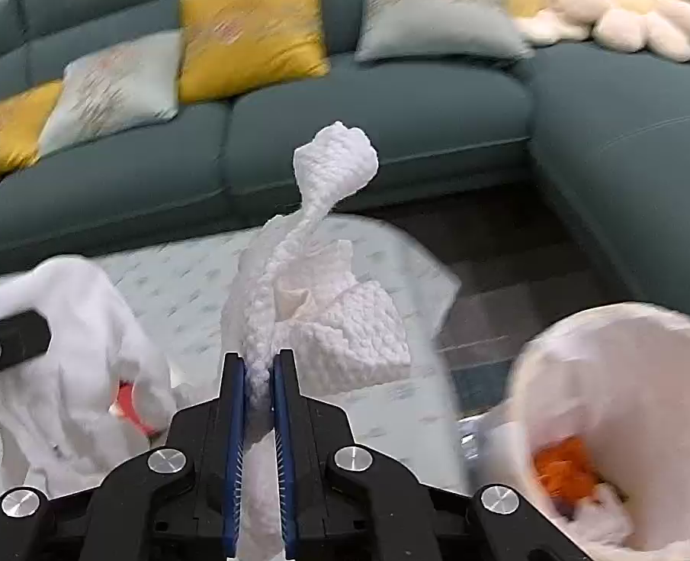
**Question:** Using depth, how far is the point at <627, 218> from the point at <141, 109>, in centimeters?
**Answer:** 106.6 cm

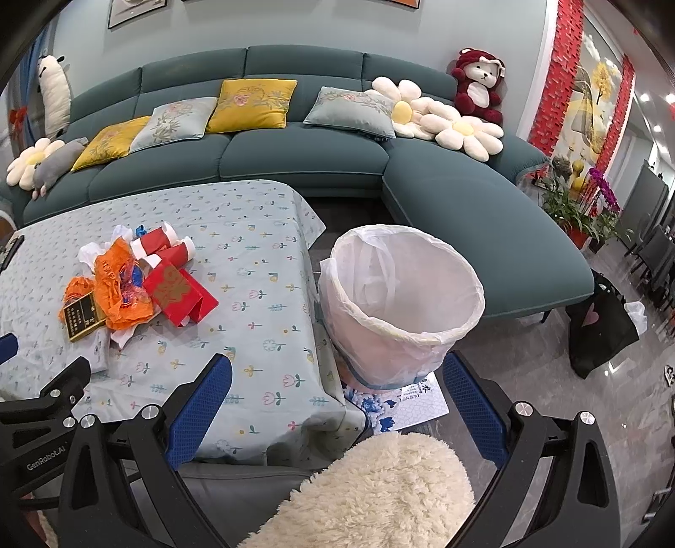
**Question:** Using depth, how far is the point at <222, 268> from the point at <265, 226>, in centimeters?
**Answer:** 12.1 cm

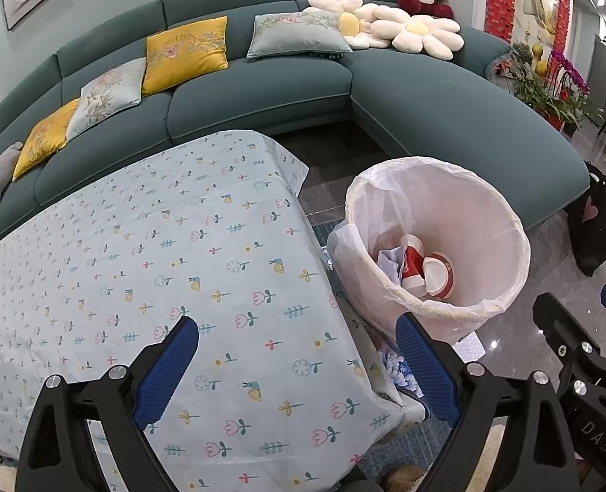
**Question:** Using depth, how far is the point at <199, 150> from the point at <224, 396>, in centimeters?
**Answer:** 41.7 cm

